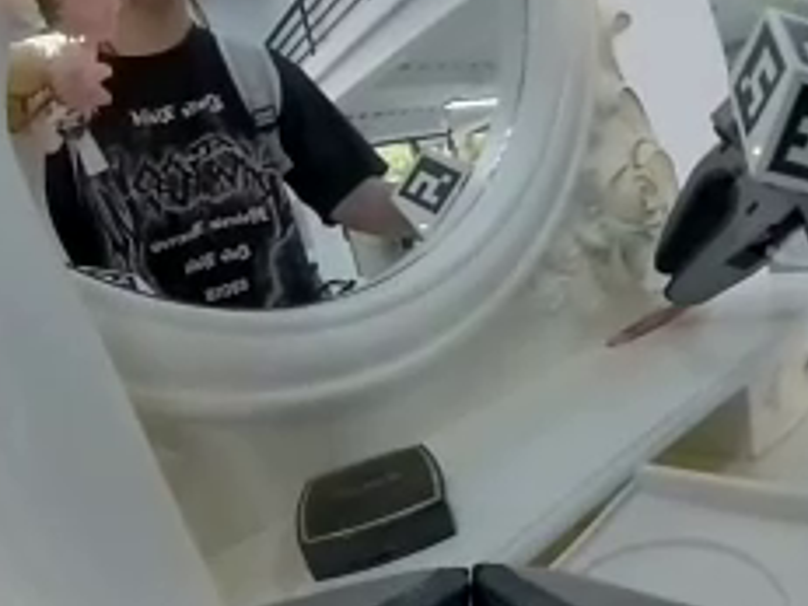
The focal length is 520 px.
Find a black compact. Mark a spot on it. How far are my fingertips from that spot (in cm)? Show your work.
Where the fingertips would meet: pixel (509, 569), depth: about 11.0 cm
Black compact: pixel (372, 506), depth: about 21.5 cm
Ahead = object depth - fingertip depth = 21.5 - 11.0 = 10.5 cm
Right of the fingertips: about -5.1 cm
Down from the fingertips: about 2.3 cm
Total distance = sqrt(ahead^2 + right^2 + down^2) = sqrt(10.5^2 + (-5.1)^2 + 2.3^2) = 11.9 cm
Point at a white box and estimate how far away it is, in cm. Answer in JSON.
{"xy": [802, 572], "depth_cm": 15.4}
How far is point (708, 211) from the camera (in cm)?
36.2
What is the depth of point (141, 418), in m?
0.198
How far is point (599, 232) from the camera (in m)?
0.402
